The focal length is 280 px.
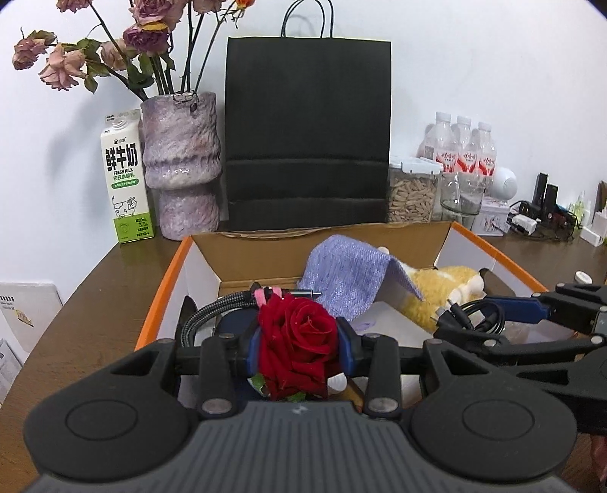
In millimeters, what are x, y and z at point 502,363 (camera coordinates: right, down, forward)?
(99, 54, 105)

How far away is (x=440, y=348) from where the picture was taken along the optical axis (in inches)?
3.49

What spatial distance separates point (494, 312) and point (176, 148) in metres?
0.43

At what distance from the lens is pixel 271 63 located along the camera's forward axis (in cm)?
34.8

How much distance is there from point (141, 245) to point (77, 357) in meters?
0.27

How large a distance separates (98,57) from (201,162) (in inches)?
10.31

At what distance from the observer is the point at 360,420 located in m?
0.05

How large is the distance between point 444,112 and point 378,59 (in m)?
0.21

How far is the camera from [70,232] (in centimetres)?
52.3

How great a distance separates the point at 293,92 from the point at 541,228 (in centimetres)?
67.9

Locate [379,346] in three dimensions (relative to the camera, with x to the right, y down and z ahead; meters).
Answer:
(0.028, 0.033, 0.095)

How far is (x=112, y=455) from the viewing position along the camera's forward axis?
0.04m

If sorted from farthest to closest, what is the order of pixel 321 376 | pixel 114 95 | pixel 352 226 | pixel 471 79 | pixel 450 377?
pixel 471 79 > pixel 114 95 > pixel 352 226 > pixel 321 376 > pixel 450 377

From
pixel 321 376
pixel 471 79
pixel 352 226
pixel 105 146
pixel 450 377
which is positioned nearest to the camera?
pixel 450 377

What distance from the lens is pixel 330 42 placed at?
33.8 centimetres

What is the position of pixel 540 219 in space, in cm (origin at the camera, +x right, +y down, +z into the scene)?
(66.4, -9.5, 57.1)

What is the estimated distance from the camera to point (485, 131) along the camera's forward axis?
1.603ft

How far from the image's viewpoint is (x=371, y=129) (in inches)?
15.57

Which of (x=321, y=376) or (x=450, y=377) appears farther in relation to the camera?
(x=321, y=376)

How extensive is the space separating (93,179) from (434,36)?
2.596ft

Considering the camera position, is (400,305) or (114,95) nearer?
(400,305)

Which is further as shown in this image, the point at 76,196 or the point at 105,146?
the point at 76,196

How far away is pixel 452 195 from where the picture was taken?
0.46 metres
